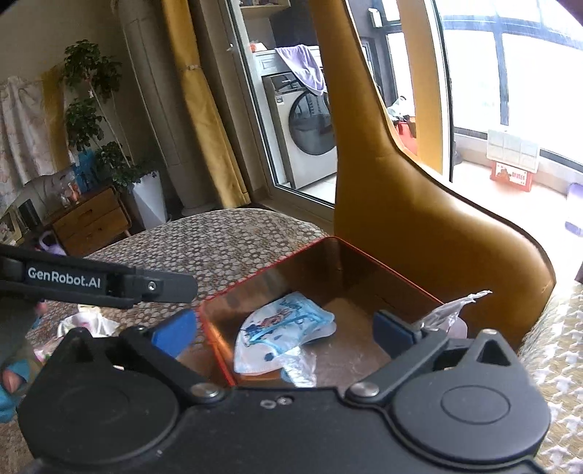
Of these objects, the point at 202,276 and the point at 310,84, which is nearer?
the point at 202,276

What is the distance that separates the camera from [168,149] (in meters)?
1.524

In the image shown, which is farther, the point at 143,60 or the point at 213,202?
the point at 213,202

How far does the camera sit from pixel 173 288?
0.447 feet

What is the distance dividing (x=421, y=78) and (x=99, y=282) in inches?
31.16

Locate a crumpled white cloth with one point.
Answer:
(87, 323)

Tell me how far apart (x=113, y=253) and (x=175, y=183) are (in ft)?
4.132

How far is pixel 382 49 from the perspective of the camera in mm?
1809

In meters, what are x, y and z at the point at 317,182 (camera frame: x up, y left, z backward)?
(0.461, -0.217, -1.839)

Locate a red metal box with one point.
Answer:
(219, 350)

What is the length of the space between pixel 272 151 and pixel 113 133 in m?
1.080

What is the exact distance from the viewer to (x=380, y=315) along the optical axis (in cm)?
13.0

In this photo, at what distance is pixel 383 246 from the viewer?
62.2 cm

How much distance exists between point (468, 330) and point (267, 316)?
1.391ft

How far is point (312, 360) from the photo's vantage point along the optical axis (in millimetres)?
238

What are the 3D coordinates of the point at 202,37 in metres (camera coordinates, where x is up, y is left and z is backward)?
(1.177, 0.463, -1.114)

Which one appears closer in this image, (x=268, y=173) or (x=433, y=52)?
(x=433, y=52)

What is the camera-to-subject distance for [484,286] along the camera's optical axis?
400 millimetres

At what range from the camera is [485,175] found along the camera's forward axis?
4.893 ft
